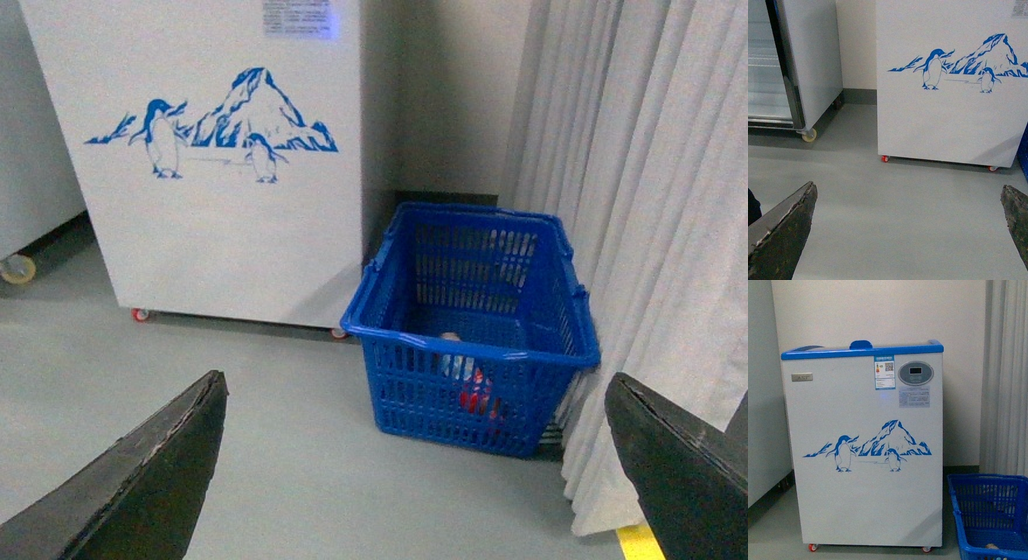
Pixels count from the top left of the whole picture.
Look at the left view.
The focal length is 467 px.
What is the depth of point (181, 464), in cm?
8.1
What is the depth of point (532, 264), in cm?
94.2
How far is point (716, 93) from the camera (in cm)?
38.1
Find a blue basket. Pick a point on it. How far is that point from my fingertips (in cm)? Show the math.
Where the fingertips would meet: at (410, 389), depth ≈ 10.0 cm
Blue basket: at (409, 402), depth ≈ 72.5 cm
Forward = object depth − fingertip depth = 72.5 − 10.0 = 62.5 cm
Right of the fingertips ≈ 4.7 cm
Down from the fingertips ≈ 16.1 cm
Straight-line distance = √(forward² + right² + down²) = √(62.5² + 4.7² + 16.1²) = 64.7 cm
